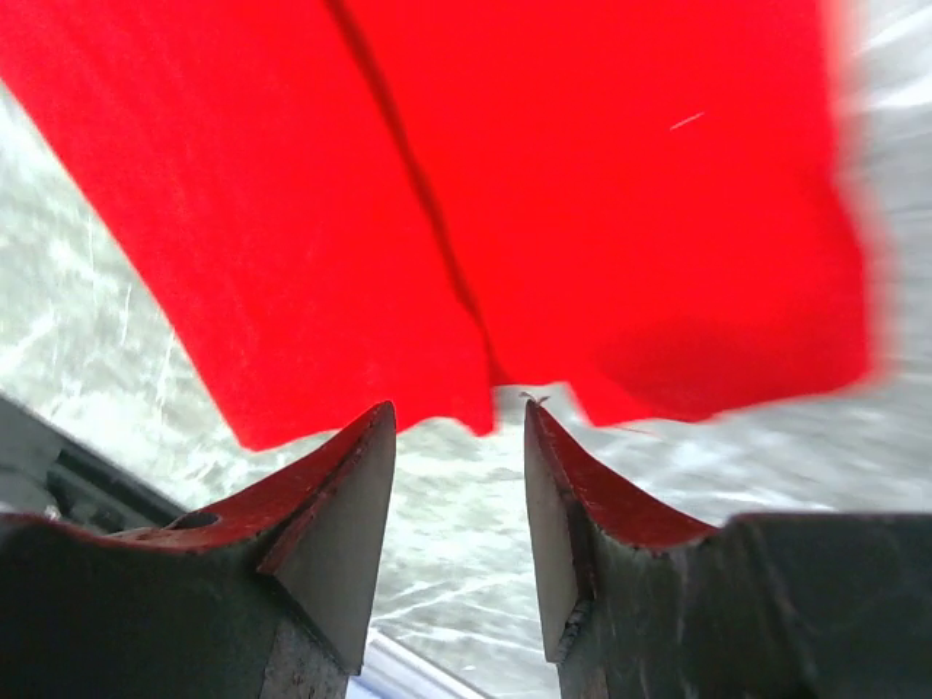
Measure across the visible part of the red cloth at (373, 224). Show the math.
Actual span: about 25.5 cm
Edge pixels: (108, 224), (851, 224)
Span in pixels = 851 - 108 = 743 px
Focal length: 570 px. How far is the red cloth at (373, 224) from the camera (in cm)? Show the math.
Distance = focal length * actual span / span in pixels = 570 * 25.5 / 743 = 19.6 cm
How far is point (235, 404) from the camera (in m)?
0.259
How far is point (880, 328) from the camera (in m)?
0.168
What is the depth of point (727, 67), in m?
0.137
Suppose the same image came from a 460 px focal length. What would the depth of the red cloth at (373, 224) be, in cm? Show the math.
Distance = focal length * actual span / span in pixels = 460 * 25.5 / 743 = 15.8 cm
